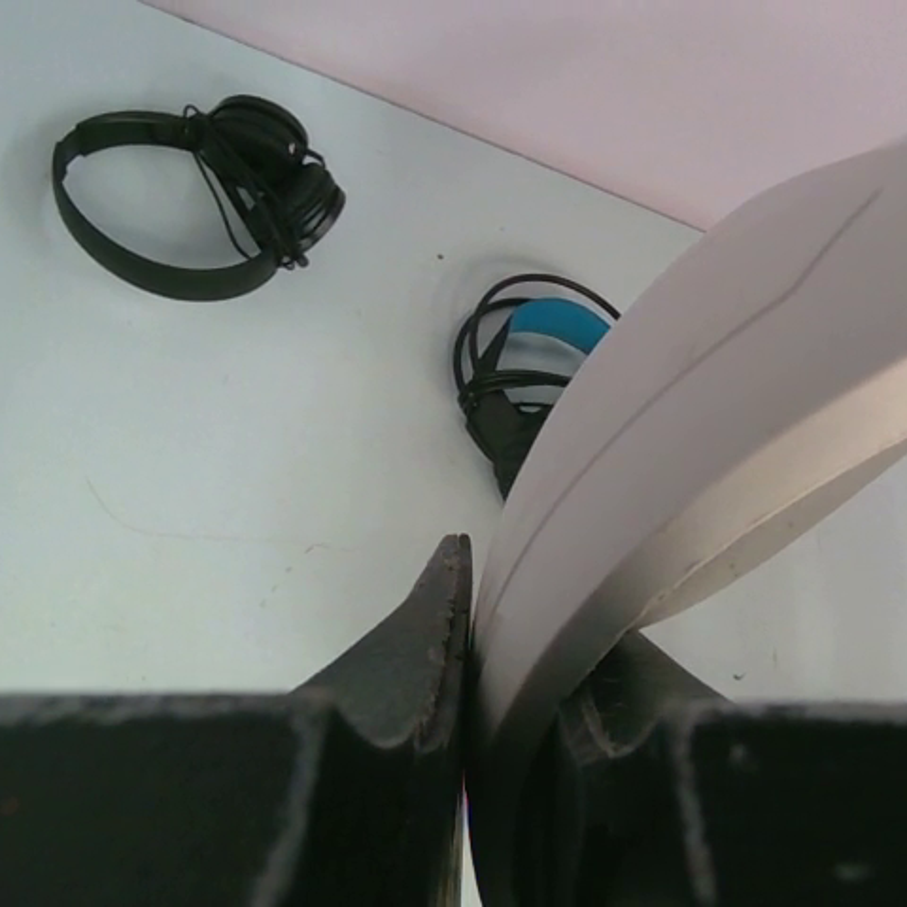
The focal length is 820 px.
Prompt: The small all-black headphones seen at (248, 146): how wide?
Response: about 0.171 metres

